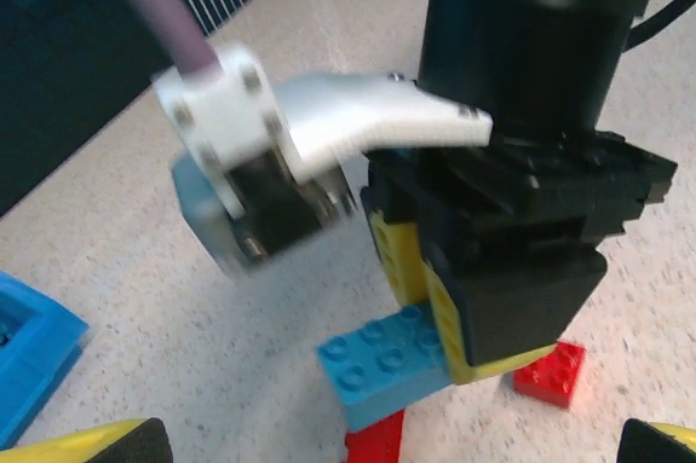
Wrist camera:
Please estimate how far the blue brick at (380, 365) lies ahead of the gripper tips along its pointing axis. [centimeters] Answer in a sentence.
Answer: The remaining forward travel before the fingers are even with the blue brick at (380, 365) is 7.4 centimeters.
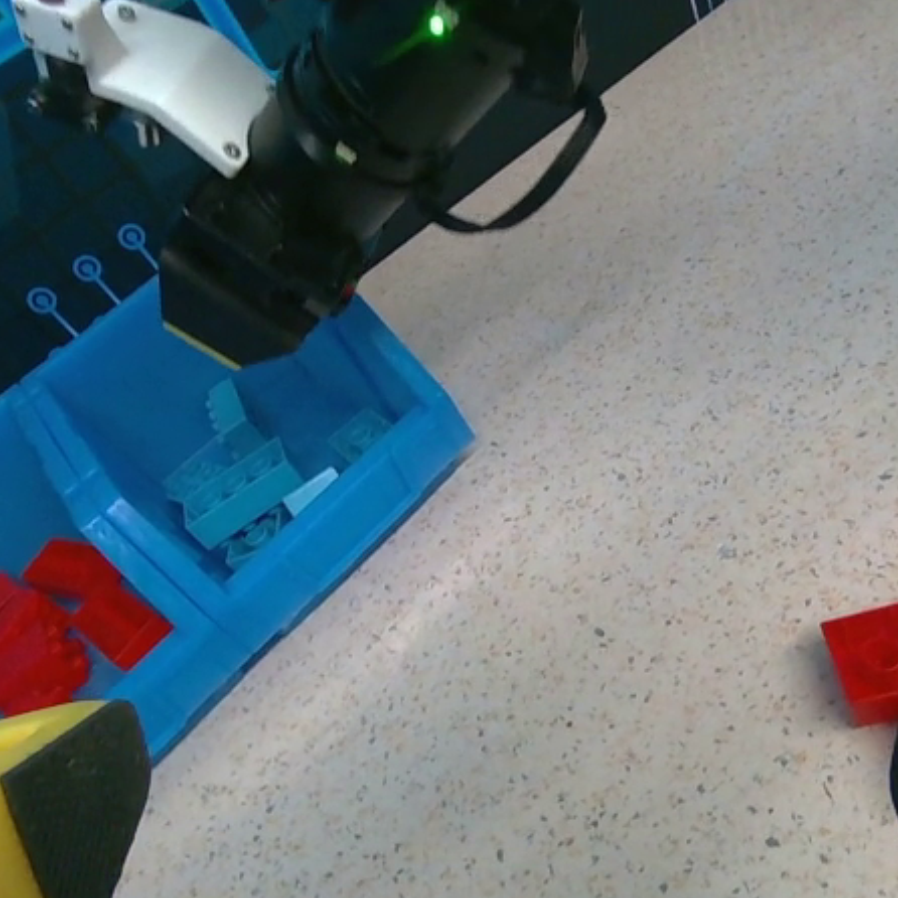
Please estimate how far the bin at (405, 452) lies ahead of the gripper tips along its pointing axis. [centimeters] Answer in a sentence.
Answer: The remaining forward travel before the fingers are even with the bin at (405, 452) is 27.8 centimeters.
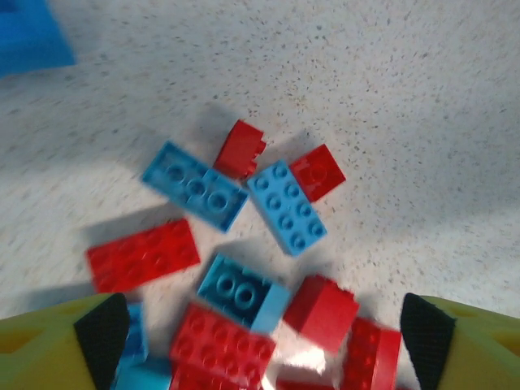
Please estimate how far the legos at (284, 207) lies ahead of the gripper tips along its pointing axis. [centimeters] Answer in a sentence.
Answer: The remaining forward travel before the fingers are even with the legos at (284, 207) is 12.6 centimeters.
